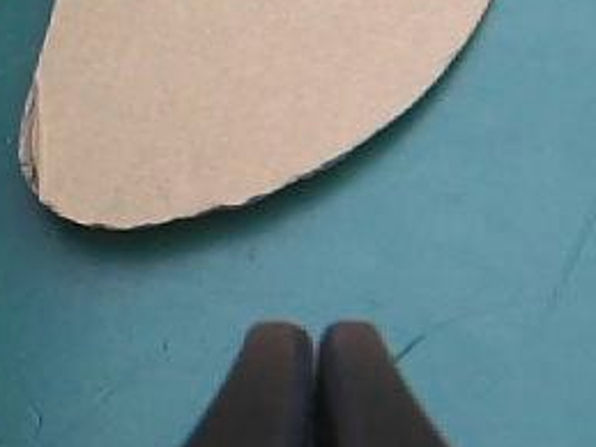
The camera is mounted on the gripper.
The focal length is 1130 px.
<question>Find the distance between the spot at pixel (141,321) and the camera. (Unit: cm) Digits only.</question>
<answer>22.5</answer>
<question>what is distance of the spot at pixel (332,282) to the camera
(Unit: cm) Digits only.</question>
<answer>22.8</answer>
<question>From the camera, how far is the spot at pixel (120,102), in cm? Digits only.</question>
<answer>23.6</answer>
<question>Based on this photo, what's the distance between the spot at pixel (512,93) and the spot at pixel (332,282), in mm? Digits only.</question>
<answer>56</answer>
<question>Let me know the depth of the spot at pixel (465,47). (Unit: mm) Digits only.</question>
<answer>244</answer>
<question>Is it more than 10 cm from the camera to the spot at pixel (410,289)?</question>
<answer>yes</answer>
